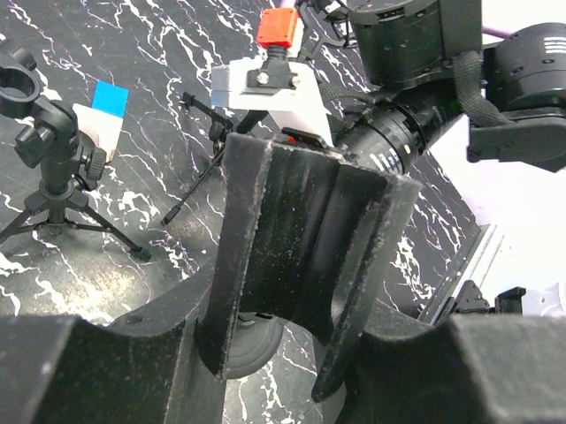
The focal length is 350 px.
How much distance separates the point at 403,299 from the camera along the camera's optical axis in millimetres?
551

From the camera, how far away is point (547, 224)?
69.4 cm

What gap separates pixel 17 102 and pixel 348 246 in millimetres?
180

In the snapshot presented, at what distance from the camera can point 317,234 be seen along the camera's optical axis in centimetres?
8.6

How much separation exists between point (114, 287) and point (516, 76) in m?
0.37

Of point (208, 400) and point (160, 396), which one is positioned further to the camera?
point (208, 400)

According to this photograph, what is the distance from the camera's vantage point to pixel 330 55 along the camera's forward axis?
0.66 m

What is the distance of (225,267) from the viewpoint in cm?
7.1

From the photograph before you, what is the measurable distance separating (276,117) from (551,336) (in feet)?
0.64

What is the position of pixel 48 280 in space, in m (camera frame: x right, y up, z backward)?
(-0.214, -0.062, -0.321)

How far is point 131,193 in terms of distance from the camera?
1.271ft

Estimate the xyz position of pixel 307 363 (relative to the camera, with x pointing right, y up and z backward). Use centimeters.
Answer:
(3.8, -18.5, -42.9)

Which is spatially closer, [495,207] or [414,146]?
[414,146]

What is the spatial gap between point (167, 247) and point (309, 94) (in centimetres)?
26.2

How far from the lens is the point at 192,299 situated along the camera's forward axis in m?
0.09

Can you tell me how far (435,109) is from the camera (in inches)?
9.15

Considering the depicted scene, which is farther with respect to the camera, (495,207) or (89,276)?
(495,207)

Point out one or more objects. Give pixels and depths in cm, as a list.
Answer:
- tripod stand (53, 168): 21.4 cm
- black grooved clip (301, 238): 8.5 cm
- blue-and-white tag (106, 108): 36.9 cm
- red block (280, 29): 17.1 cm
